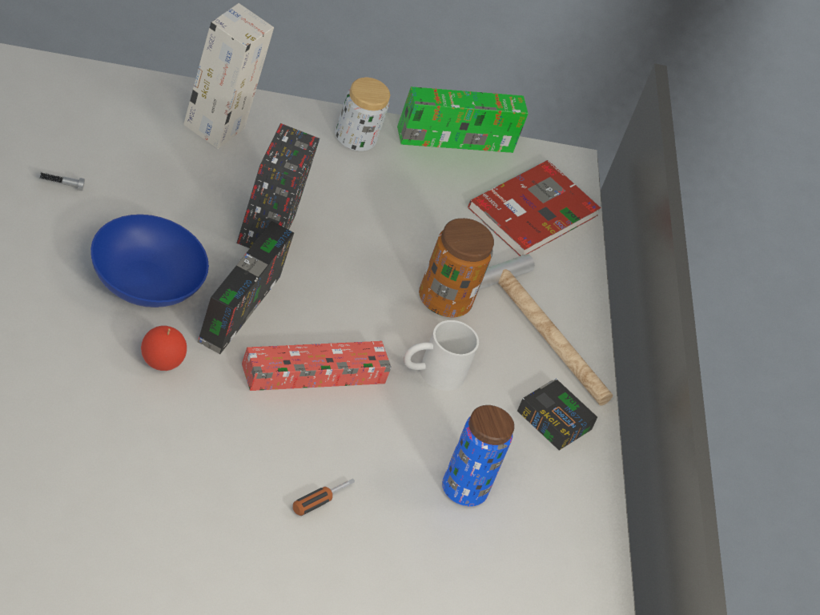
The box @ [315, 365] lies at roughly 3.91 metres from the camera.
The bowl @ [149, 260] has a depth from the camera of 4.01 metres.
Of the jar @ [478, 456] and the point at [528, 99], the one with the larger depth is the point at [528, 99].
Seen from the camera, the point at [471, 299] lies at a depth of 4.07 metres.
